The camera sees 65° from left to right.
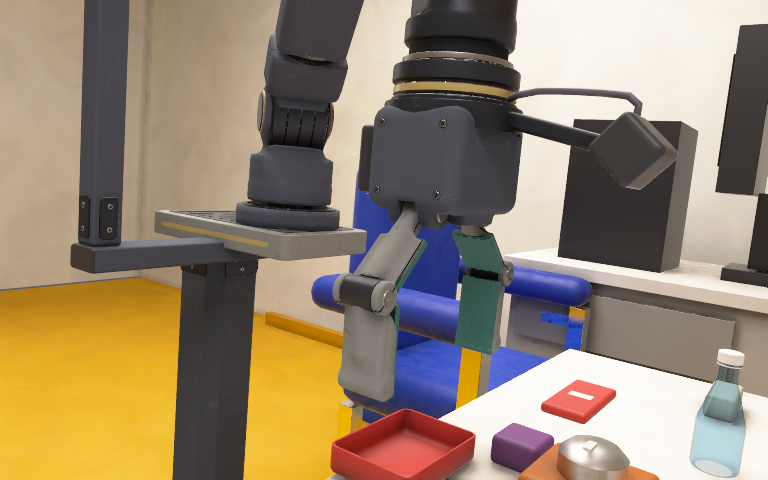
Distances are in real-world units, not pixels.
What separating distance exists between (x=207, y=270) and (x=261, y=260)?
3428 millimetres

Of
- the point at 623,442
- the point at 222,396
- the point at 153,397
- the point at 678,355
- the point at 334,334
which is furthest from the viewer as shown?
the point at 334,334

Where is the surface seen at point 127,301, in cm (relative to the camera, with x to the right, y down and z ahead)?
(-180.5, 43.3, 423.7)

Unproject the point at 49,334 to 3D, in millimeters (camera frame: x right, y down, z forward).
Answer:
(-1871, 529, 3368)

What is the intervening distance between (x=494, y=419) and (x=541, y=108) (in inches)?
94.61

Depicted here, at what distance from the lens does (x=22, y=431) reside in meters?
2.226

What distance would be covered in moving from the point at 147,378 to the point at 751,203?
275.4cm

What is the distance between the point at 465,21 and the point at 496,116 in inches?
1.77

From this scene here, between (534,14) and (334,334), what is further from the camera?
(334,334)

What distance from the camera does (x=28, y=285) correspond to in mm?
4410

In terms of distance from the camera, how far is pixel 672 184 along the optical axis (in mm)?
1889

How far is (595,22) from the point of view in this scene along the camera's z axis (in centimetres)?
276.8

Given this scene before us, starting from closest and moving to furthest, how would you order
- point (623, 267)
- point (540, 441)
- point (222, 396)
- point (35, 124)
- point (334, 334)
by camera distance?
point (540, 441) < point (222, 396) < point (623, 267) < point (334, 334) < point (35, 124)

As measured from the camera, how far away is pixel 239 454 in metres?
0.883

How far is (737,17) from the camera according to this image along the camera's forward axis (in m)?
2.434

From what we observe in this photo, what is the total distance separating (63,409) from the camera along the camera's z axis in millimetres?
2438

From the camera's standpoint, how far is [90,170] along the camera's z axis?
0.606 m

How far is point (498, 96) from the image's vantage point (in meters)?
0.281

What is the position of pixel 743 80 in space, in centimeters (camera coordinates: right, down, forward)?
(105.3, -46.7, 176.3)

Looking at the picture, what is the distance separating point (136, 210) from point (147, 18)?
1.557 meters

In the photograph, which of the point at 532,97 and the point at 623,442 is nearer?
the point at 623,442

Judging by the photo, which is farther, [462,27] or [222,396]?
[222,396]

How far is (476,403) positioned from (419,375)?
2.442 ft
